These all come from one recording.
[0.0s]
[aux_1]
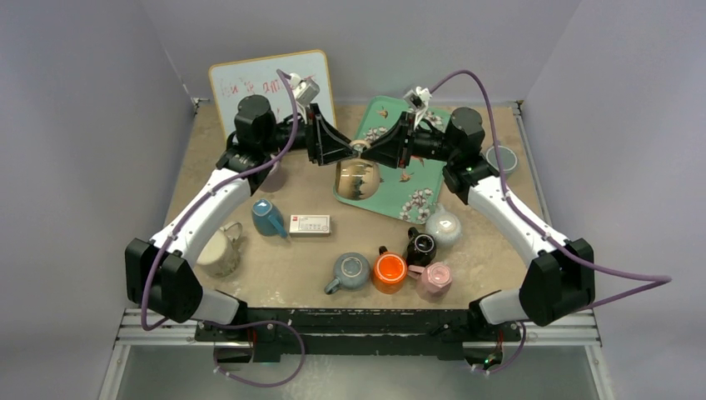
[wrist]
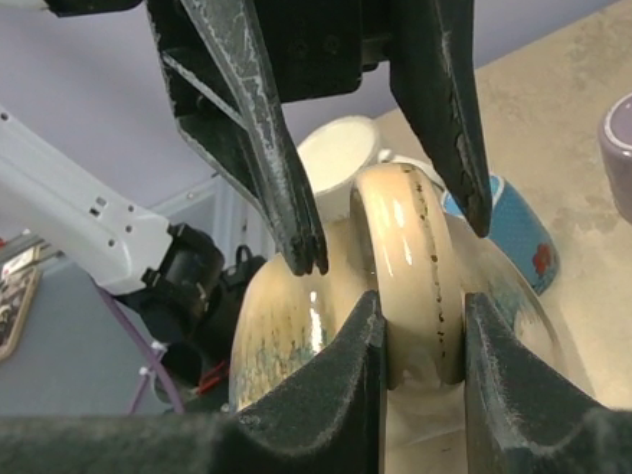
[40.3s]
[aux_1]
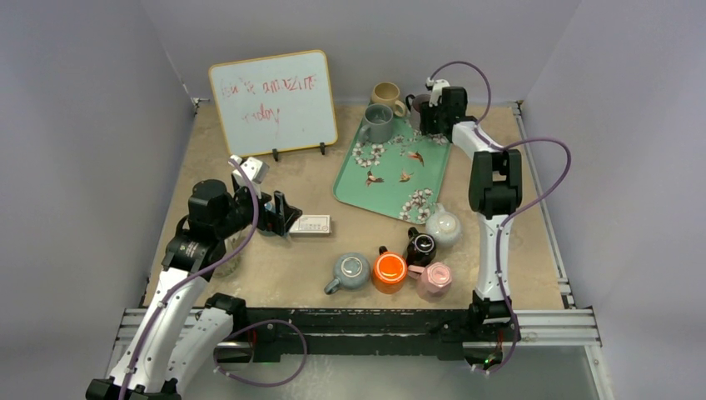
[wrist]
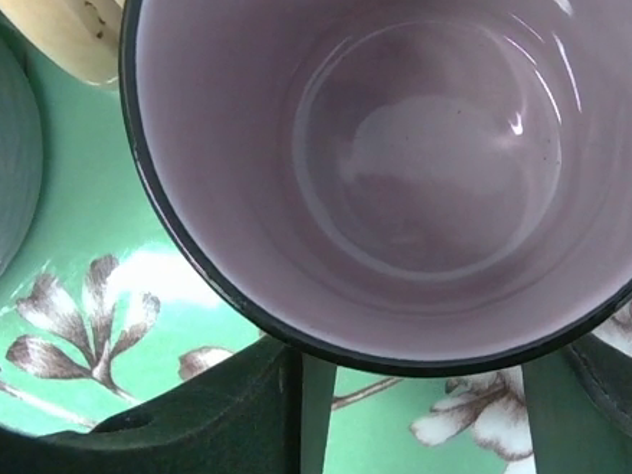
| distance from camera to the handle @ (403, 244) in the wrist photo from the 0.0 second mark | 12.8 cm. |
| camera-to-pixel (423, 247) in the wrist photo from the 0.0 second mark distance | 12.7 cm. |
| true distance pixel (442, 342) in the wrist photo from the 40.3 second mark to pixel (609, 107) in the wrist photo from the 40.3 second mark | 5.5 cm. |
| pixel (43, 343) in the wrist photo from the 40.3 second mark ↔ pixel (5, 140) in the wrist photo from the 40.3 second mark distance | 5.7 cm. |
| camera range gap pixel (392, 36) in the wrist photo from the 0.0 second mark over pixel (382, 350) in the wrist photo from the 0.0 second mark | 8.9 cm. |
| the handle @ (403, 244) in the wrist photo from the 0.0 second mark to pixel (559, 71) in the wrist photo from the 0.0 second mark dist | 61.4 cm. |
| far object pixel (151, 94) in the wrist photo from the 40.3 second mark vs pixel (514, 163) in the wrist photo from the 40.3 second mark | Pixel (514, 163) in the wrist photo from the 40.3 second mark. |
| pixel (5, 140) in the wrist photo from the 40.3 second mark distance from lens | 17.4 cm. |
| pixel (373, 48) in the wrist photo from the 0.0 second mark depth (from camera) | 20.6 cm. |
